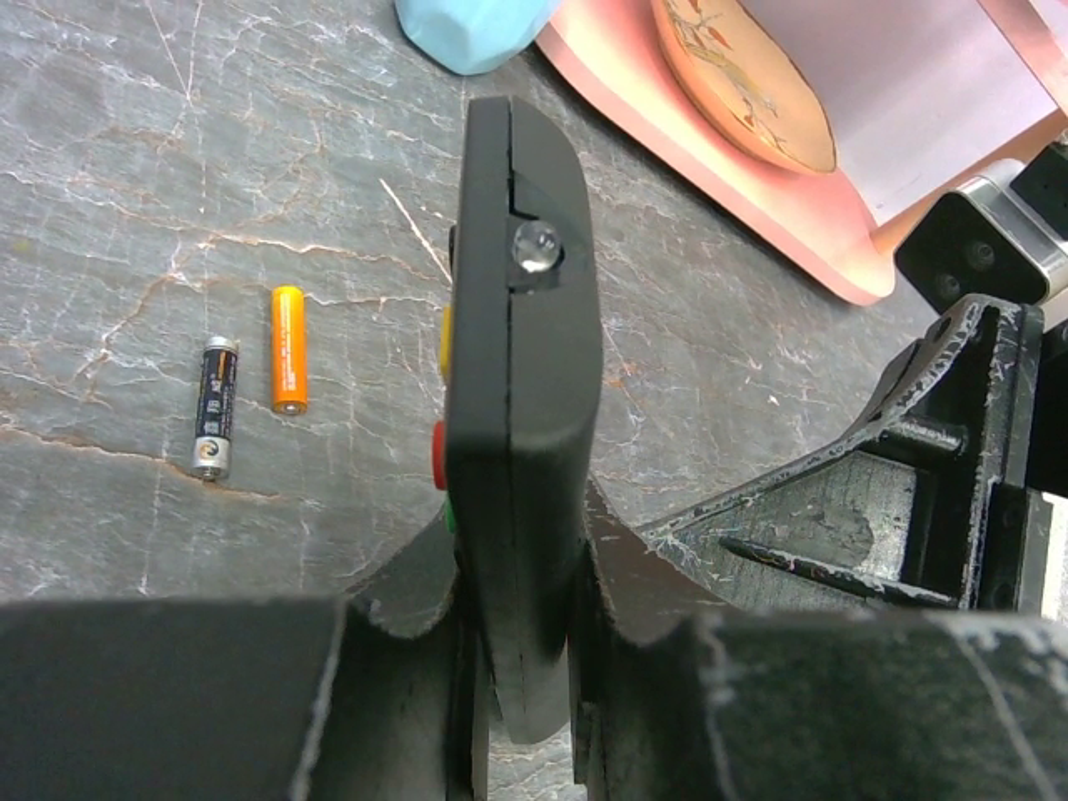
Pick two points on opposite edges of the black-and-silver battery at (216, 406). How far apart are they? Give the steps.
Actual size ≈ 4.3 cm
Endpoints: (209, 480), (224, 337)
Size in pixels = √((224 − 209)² + (480 − 337)²) = 144 px
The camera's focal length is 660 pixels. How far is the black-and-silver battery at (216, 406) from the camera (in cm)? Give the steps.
Depth = focal length × actual size ÷ size in pixels = 660 × 4.3 ÷ 144 = 19.7 cm
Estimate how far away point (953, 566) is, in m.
0.138
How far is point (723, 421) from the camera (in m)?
0.351
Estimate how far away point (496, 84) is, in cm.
36.2
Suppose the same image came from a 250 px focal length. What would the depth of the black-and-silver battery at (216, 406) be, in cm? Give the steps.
Depth = focal length × actual size ÷ size in pixels = 250 × 4.3 ÷ 144 = 7.5 cm
